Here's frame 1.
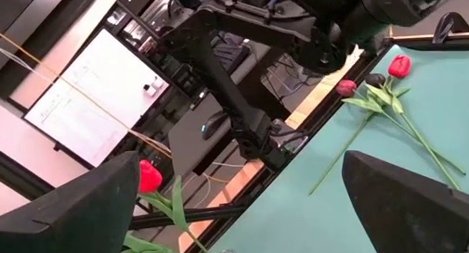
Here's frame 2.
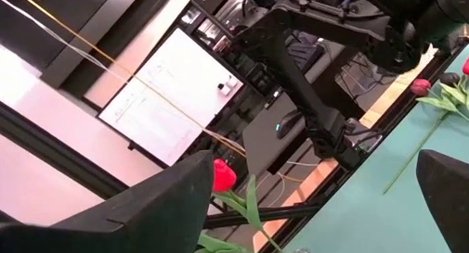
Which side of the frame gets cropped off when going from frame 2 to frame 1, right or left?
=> left
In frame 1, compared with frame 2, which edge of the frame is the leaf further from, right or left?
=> right
